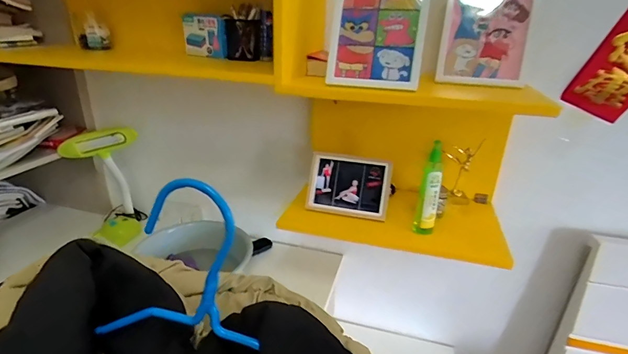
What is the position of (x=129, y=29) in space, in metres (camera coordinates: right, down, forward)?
(-0.510, -0.406, 1.001)

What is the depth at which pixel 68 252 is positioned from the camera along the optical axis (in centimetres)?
24.4

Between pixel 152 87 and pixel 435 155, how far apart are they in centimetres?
76.9

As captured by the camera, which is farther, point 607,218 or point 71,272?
point 607,218

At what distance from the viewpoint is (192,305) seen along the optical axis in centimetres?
34.5

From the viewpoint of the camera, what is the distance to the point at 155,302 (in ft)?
0.876

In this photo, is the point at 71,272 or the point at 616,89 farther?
the point at 616,89

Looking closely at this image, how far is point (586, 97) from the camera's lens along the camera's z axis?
2.480ft

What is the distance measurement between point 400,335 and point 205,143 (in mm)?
870

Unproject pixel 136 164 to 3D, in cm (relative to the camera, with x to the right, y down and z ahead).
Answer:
(-56.7, -3.9, 116.2)

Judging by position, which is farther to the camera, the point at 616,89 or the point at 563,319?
the point at 563,319

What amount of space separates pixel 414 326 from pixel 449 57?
851 mm

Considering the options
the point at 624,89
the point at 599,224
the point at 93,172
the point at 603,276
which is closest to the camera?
the point at 624,89

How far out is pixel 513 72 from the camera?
0.705 meters

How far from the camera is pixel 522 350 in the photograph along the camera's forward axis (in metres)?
1.038

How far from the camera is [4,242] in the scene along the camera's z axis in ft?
4.438

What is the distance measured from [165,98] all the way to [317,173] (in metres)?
0.492

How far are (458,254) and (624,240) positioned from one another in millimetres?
450

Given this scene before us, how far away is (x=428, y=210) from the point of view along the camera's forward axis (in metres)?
0.763

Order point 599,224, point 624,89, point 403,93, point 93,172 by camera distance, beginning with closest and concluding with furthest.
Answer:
1. point 403,93
2. point 624,89
3. point 599,224
4. point 93,172

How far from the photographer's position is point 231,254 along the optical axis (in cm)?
106.1

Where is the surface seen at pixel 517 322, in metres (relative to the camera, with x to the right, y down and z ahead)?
(0.576, 0.412, 1.027)

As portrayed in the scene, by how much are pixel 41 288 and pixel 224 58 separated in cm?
73.7
